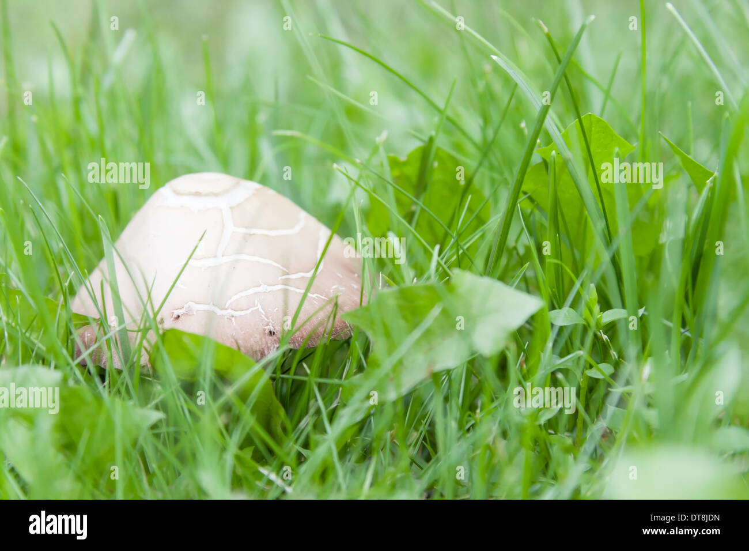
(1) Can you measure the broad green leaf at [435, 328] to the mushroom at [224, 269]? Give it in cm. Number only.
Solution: 6
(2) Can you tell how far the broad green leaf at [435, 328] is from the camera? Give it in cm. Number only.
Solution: 22
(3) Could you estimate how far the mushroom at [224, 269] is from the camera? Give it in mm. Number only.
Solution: 245
